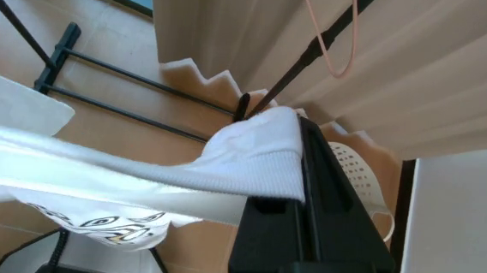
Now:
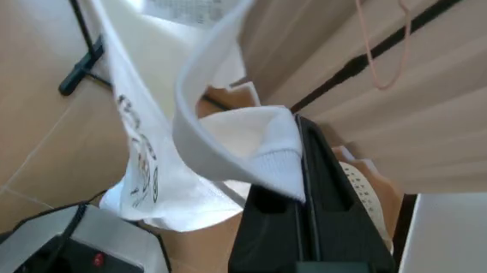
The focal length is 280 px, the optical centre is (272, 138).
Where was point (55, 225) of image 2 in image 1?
[39, 255]
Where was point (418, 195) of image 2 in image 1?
[417, 160]
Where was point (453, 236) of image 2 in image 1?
[455, 198]
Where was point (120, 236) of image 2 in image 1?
[110, 254]
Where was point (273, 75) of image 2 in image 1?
[247, 60]
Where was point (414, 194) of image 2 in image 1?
[413, 160]
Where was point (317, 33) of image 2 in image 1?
[280, 9]
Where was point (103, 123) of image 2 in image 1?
[78, 138]
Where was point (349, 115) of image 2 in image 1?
[333, 91]
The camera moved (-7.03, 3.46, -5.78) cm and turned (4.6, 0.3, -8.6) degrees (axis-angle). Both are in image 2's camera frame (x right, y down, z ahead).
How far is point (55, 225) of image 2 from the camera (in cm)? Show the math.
In image 1: (39, 255)
Lens distortion: small
Corrected for the turn = (39, 255) rotated by (-4.6, -0.3, 8.6) degrees = (12, 245)
Parallax in x = 12 - 55 = -43 px
Pixels from centre = 12 - 272 = -260 px
Depth = (focal length * move right - pixels from centre * move ahead) / parallax = (280 * (-7.03) - (-260) * (-5.78)) / (-43) = (-1968.4 - 1502.8) / (-43) = -3471.2 / (-43) = 80.7 cm
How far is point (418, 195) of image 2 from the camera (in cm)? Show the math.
In image 1: (417, 160)
Lens distortion: small
Corrected for the turn = (417, 160) rotated by (-4.6, -0.3, 8.6) degrees = (410, 204)
Parallax in y = 204 - 195 = 9 px, too small to triangulate
Estimated depth: about 150.7 cm
